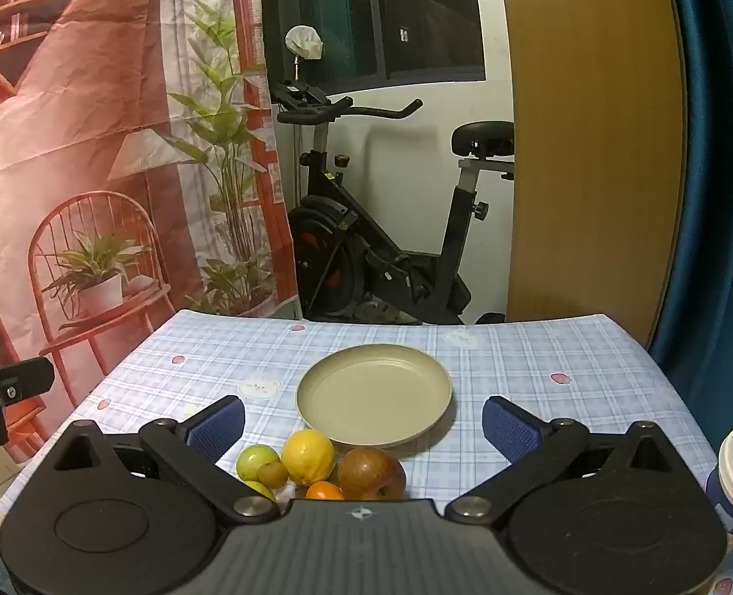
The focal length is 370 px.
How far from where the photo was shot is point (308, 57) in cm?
141.2

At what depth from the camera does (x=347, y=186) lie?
5.006ft

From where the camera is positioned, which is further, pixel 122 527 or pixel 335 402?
pixel 335 402

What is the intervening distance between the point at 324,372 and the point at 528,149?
0.491m

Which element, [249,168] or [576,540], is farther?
[249,168]

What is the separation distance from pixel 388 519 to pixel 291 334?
1.934 feet

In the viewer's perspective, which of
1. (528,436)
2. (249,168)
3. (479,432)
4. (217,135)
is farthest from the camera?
(249,168)

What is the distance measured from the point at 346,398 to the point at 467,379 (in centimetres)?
16.3

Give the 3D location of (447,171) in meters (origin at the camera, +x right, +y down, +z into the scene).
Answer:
(0.288, -0.447, 1.251)

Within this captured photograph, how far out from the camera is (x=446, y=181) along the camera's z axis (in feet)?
4.174

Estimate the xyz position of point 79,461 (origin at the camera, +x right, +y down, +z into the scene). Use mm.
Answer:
(-69, 39, 63)

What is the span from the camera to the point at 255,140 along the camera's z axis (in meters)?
1.102

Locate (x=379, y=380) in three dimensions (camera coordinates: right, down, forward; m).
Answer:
(0.017, 0.109, 0.485)

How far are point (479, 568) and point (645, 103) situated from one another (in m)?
0.640

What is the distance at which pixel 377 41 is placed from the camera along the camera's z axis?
1.276m

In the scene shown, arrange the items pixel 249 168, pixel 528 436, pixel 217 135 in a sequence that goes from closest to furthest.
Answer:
1. pixel 528 436
2. pixel 217 135
3. pixel 249 168

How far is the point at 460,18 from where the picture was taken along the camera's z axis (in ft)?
3.396

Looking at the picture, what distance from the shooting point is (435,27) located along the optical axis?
1.113m

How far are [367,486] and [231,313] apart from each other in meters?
1.007

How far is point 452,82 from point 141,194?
3.380 ft

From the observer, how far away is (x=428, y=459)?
37.0 cm

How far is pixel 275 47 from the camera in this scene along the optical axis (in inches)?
56.60

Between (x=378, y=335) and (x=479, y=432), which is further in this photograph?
(x=378, y=335)
